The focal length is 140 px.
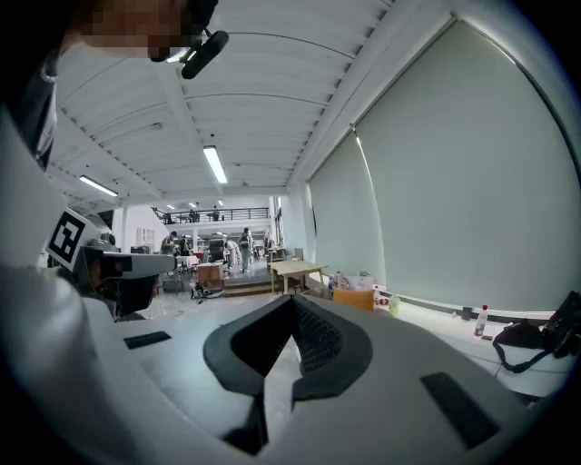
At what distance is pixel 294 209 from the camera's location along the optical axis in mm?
3672

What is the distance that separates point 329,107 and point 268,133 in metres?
1.02

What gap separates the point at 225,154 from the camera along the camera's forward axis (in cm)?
230.3

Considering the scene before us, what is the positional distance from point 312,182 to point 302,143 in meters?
0.90

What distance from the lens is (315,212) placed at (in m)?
2.96

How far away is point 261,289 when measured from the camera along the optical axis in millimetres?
3175

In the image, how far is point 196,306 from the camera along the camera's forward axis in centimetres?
228.5

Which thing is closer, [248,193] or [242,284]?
[242,284]

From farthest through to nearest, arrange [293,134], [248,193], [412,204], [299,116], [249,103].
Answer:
[248,193], [293,134], [299,116], [249,103], [412,204]

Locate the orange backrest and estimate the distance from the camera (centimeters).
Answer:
(352, 298), 107.9 centimeters

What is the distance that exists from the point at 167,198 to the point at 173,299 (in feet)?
9.35

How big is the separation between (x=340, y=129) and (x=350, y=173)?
0.65 m

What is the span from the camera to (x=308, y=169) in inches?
107.95

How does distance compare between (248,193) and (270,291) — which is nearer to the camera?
(270,291)

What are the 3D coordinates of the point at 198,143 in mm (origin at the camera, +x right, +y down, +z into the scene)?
(-1457, -1338, 1726)

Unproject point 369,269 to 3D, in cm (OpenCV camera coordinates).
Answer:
(99.3, 52.1, 154.8)

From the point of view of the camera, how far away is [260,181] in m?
3.63

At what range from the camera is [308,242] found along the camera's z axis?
3007 millimetres
